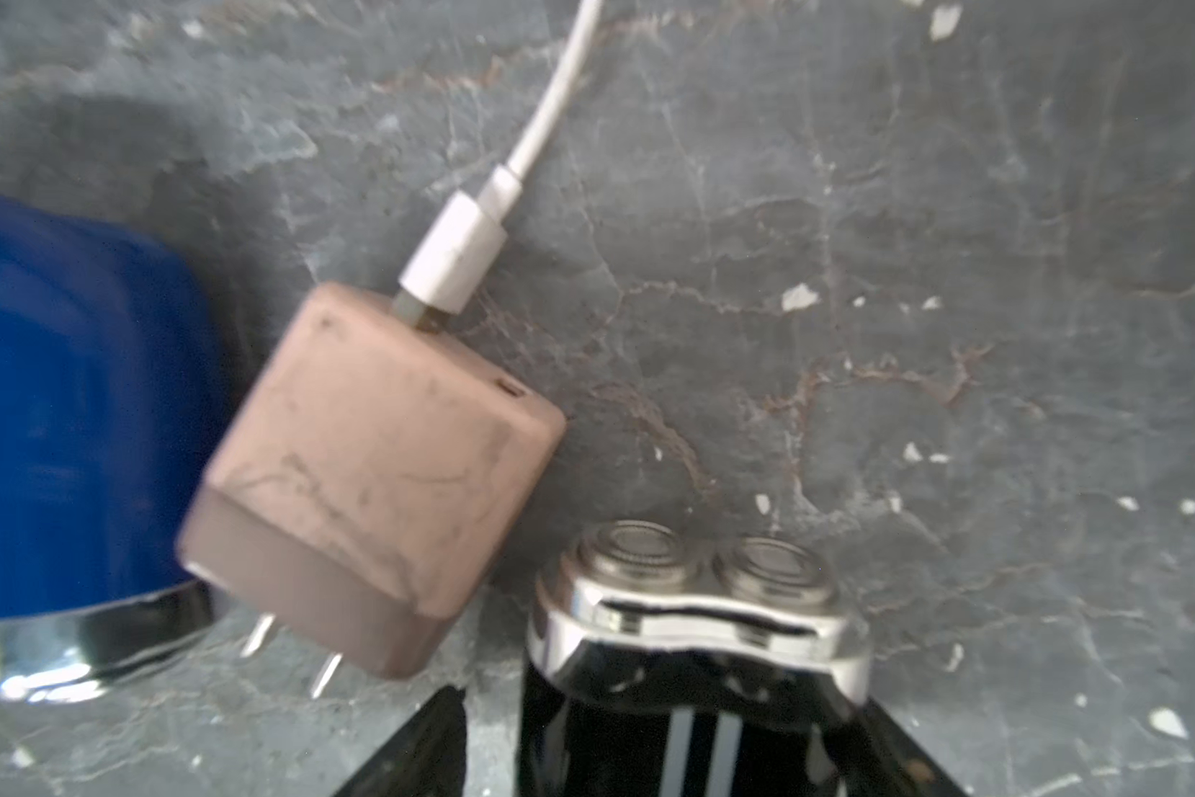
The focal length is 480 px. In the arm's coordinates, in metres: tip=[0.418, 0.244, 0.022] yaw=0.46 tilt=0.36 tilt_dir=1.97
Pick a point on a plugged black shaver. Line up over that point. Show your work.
Plugged black shaver: pixel (689, 636)
Going straight down, the gripper lands at: (662, 709)
Offset right in the picture ≈ 0.004 m
Offset up in the picture ≈ 0.026 m
Picture right, in the arm's axes = (cos(yaw), sin(yaw)) = (cos(0.46), sin(0.46)) = (0.896, 0.444)
Picture up, in the arm's axes = (-sin(yaw), cos(yaw)) = (-0.444, 0.896)
Move = offset right × picture right + offset up × picture up = 0.004 × (0.896, 0.444) + 0.026 × (-0.444, 0.896) = (-0.008, 0.025) m
Goal = tip + move = (0.418, 0.244) + (-0.008, 0.025) = (0.410, 0.269) m
Distance to move = √((-0.008)² + 0.025²) = 0.026 m
Lined up before moving (within 0.02 m)? 0.026 ≥ 0.02, so no
